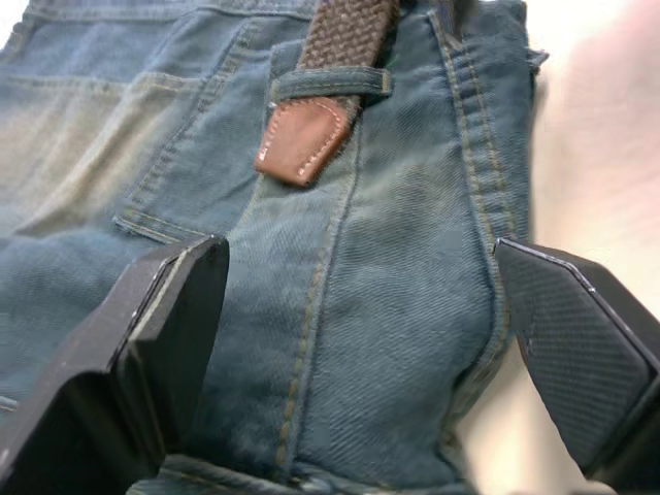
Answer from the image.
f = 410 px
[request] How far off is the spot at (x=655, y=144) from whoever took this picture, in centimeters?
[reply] 15.2cm.
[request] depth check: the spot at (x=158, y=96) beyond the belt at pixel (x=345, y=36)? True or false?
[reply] True.
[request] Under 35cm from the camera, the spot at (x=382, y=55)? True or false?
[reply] True.
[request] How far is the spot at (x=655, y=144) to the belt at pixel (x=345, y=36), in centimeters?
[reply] 13.0cm.
